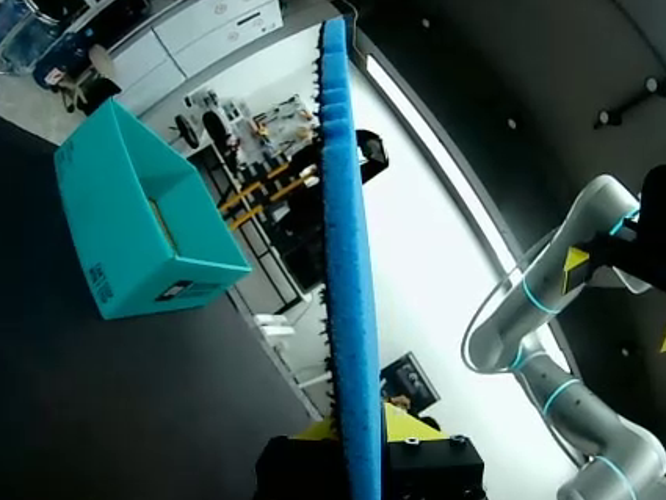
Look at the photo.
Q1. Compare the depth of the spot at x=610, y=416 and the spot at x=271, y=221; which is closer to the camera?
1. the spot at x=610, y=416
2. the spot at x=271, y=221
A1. 1. the spot at x=610, y=416

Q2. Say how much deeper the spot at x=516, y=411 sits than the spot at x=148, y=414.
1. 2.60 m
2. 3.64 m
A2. 1. 2.60 m

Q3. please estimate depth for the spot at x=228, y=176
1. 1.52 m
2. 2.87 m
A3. 2. 2.87 m

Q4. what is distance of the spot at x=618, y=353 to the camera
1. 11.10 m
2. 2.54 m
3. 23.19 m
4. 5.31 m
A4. 2. 2.54 m

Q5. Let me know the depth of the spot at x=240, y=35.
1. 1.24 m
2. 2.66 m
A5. 2. 2.66 m

